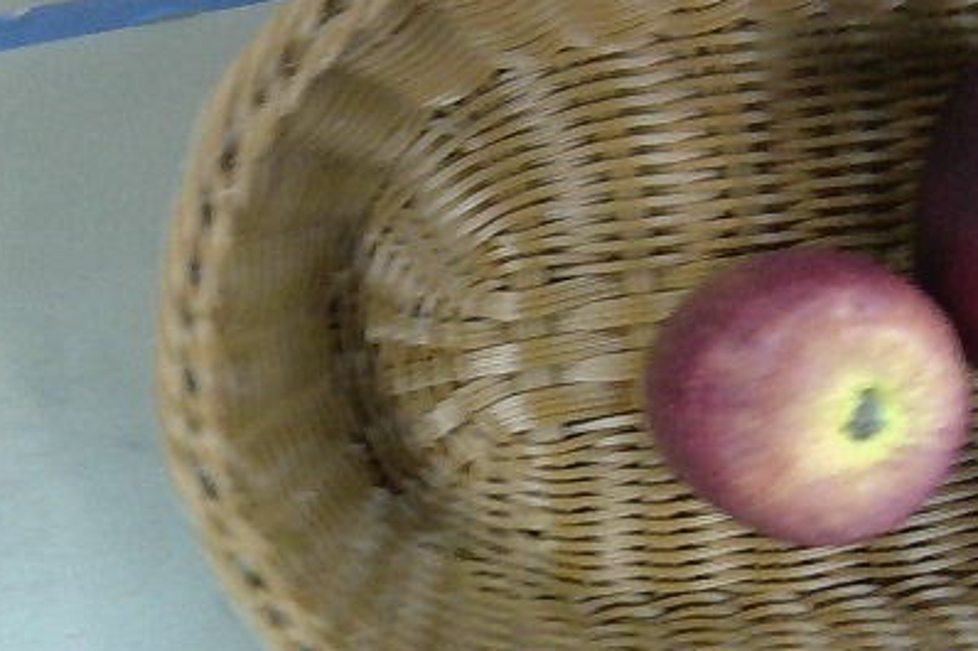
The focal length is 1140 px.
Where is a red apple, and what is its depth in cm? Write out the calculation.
Location: (807, 374)
Opposite edges: (682, 307), (942, 480)
Span in pixels = √((942 - 682)² + (480 - 307)²) = 312 px
Actual span ≈ 7.8 cm
Distance = focal length × actual span / span in pixels = 1140 × 7.8 / 312 = 28.5 cm
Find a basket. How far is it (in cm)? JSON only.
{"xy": [556, 97], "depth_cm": 31.8}
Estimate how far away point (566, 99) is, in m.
0.32
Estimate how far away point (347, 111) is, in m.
0.29
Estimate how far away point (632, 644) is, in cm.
33.6
